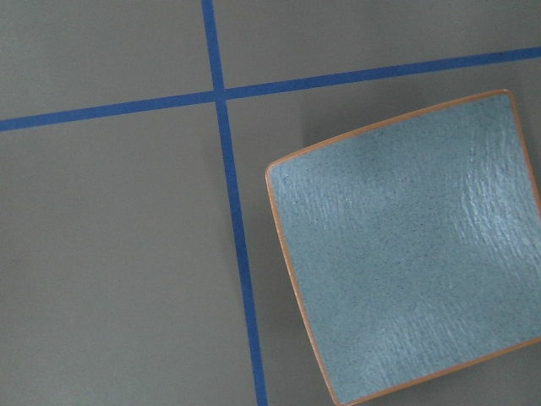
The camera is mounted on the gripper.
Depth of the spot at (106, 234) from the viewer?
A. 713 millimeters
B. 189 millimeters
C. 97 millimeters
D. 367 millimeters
D.
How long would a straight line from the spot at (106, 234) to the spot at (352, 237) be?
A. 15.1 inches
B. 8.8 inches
B.
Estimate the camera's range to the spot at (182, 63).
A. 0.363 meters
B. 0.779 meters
A.
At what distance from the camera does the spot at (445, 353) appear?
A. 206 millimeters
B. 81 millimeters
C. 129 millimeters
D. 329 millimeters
D.
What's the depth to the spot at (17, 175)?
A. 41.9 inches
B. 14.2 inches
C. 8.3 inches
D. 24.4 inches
B.
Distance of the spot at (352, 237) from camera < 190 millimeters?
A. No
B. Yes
A.
